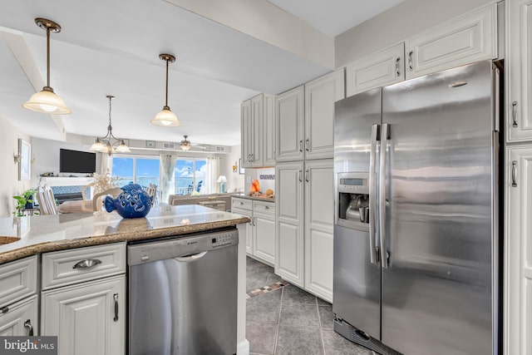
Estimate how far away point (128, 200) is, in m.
1.582
